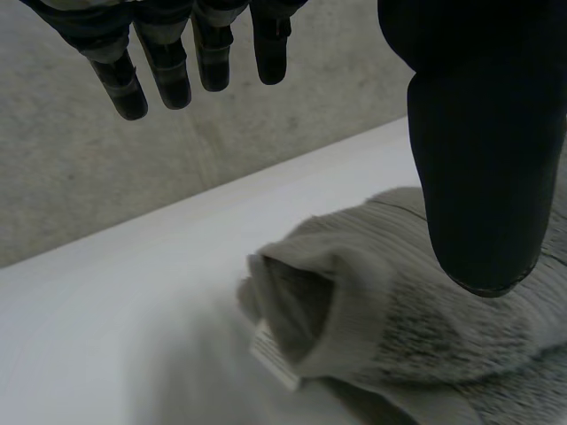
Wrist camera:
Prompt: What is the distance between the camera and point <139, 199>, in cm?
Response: approximately 61.7 cm

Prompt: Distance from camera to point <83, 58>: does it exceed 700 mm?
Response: no

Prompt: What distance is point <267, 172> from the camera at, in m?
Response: approximately 0.701 m

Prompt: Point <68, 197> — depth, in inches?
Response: approximately 22.2 in

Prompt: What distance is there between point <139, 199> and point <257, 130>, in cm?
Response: approximately 26.1 cm

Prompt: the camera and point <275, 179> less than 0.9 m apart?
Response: yes

